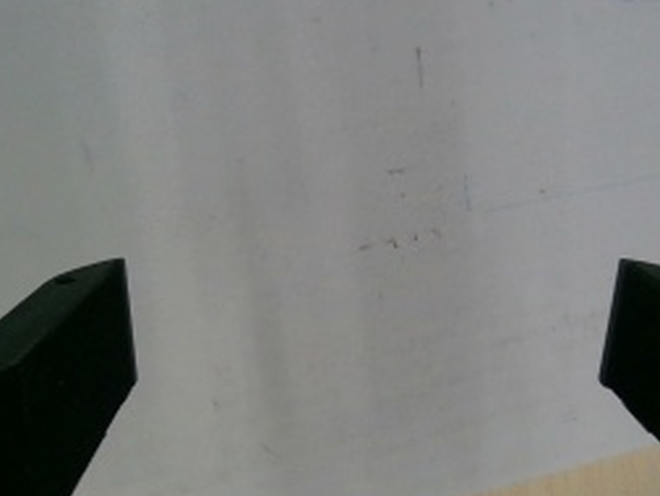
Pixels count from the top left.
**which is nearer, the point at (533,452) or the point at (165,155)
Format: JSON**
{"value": "point at (165,155)"}

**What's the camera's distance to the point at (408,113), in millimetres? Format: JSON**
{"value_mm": 215}

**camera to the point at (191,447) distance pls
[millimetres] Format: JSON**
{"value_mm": 215}

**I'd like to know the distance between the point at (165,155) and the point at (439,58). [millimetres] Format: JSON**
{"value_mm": 108}

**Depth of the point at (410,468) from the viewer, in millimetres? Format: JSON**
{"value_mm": 234}

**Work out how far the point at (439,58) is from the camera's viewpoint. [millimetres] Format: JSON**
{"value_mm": 215}

